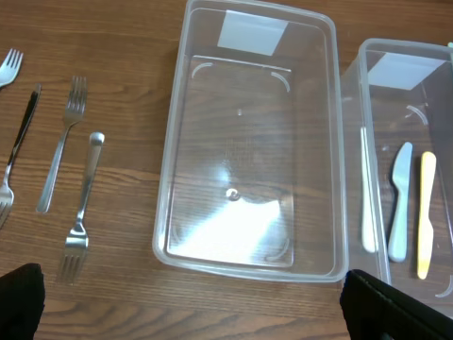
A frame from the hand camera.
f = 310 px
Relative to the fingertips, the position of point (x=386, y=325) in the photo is lower.
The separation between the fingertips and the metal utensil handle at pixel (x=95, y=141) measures 338mm.
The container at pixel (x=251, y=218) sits 389mm from the camera.
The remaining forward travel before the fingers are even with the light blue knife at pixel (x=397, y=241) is 238mm.
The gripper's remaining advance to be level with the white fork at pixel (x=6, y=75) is 356mm.
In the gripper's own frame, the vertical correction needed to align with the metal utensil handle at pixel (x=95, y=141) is 68mm down.
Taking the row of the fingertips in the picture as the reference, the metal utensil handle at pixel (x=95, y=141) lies above it.
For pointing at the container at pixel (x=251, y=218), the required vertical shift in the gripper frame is down.
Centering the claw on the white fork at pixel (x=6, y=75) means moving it 256mm left and 8mm up.
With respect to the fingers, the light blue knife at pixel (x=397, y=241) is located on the right.
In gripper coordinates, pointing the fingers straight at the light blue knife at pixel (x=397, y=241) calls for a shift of 258mm right and 178mm down.
